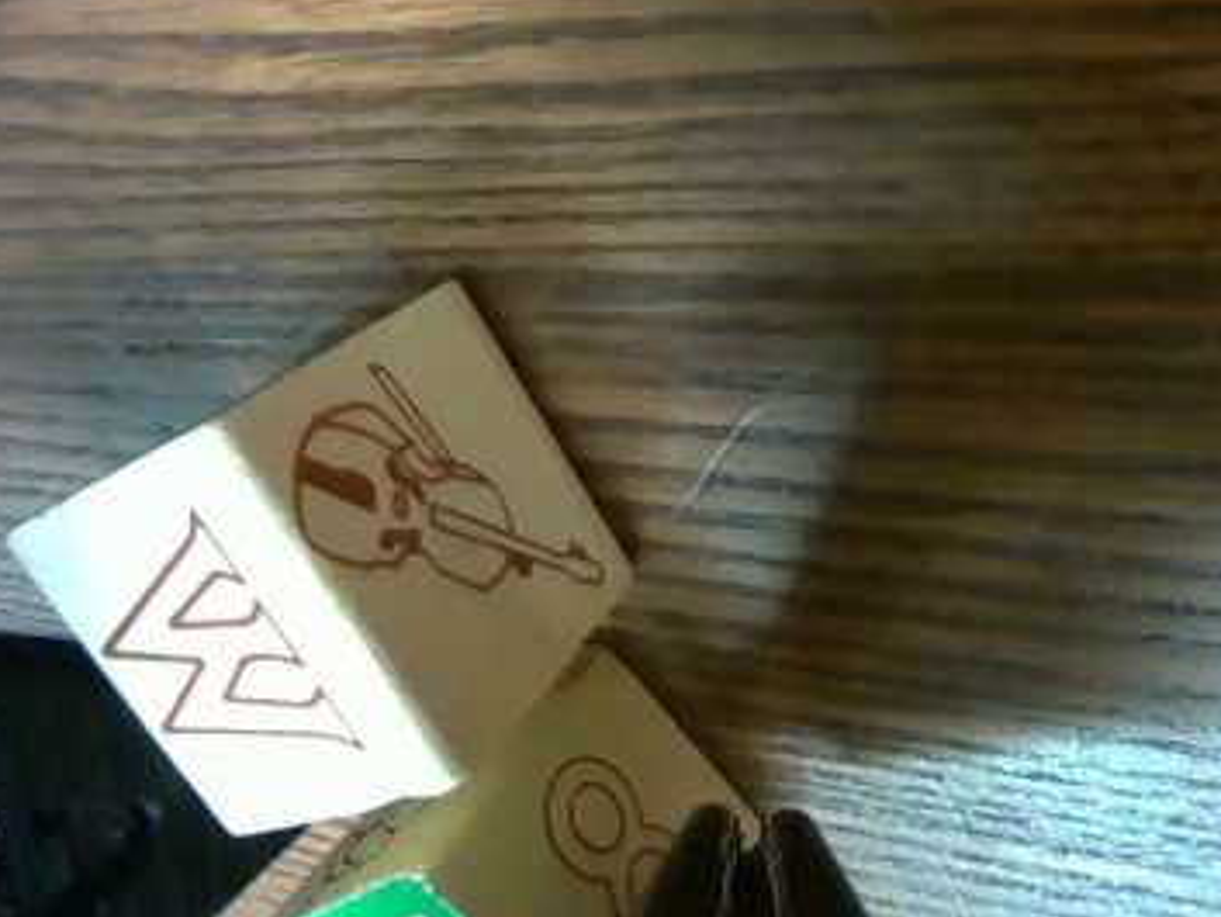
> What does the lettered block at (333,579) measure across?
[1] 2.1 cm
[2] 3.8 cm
[2]
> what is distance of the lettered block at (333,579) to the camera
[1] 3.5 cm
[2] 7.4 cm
[2]
